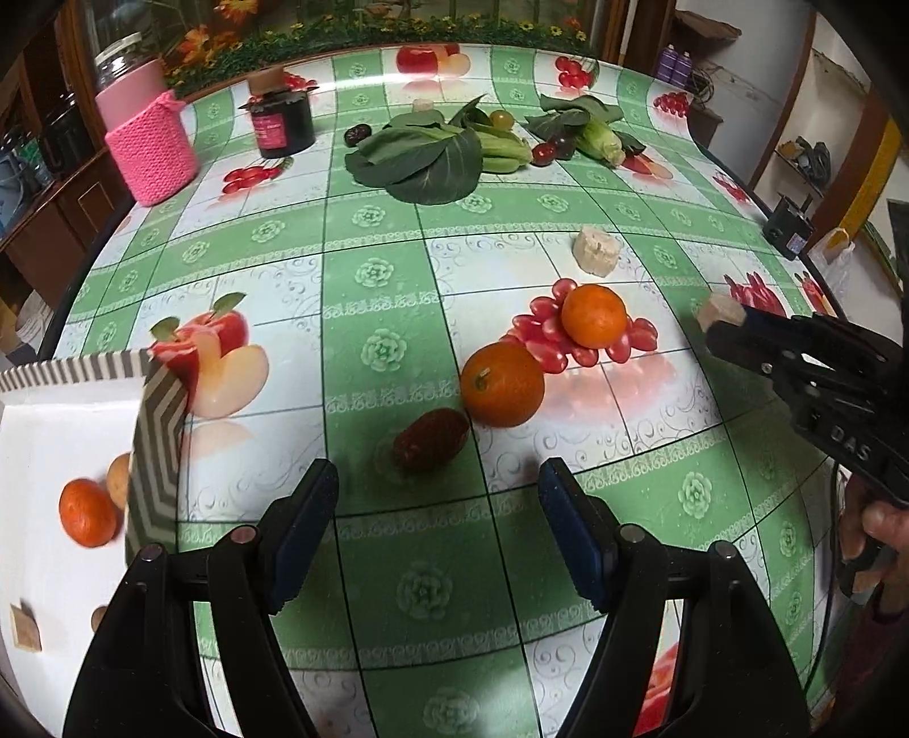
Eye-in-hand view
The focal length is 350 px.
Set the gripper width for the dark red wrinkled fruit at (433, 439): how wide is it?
0.8 in

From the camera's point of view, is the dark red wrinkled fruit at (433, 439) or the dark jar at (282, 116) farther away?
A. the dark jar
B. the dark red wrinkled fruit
A

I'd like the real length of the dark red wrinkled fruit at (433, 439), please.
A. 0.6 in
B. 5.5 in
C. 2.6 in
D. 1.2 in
D

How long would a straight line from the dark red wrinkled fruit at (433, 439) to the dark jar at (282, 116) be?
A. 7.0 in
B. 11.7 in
B

